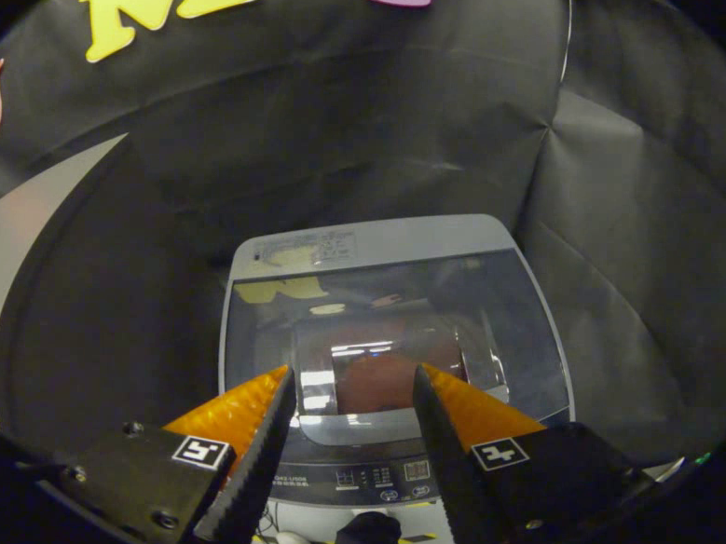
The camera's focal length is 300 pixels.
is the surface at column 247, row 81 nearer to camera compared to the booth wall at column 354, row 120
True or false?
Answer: true
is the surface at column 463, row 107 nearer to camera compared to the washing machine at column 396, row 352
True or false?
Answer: false
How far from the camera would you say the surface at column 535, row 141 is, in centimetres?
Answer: approx. 54.0 cm
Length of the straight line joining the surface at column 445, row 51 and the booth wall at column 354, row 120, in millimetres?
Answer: approx. 278 mm
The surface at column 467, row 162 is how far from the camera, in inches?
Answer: approx. 26.2 in
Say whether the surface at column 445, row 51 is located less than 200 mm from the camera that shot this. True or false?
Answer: false
